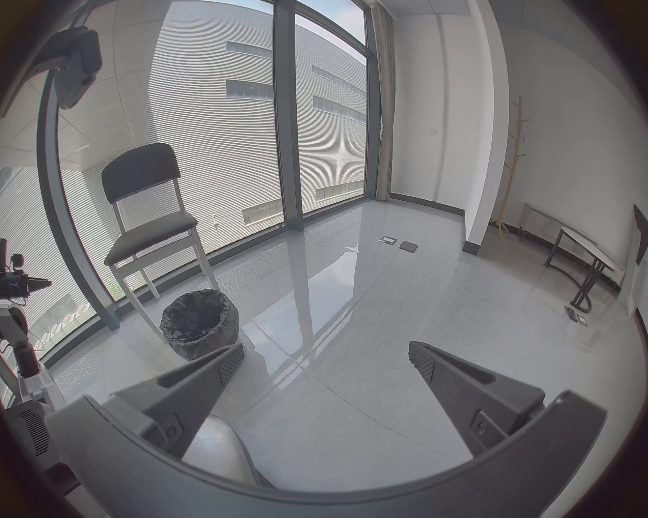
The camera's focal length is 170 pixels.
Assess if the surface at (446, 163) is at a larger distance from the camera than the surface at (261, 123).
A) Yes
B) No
A
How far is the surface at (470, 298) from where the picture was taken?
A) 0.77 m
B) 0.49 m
A
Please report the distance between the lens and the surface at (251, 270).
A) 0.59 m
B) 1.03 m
B
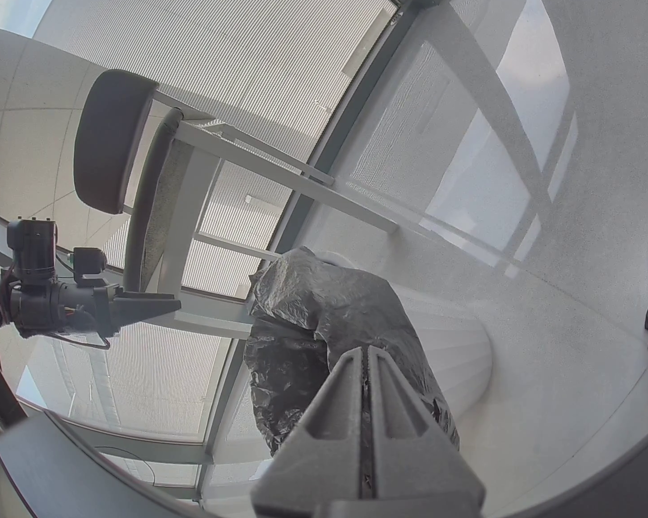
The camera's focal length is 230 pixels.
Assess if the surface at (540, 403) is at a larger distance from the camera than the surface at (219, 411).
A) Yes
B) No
B
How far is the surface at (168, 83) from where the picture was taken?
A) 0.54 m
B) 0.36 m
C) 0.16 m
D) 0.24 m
A
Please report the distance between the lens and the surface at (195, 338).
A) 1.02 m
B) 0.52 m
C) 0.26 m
A
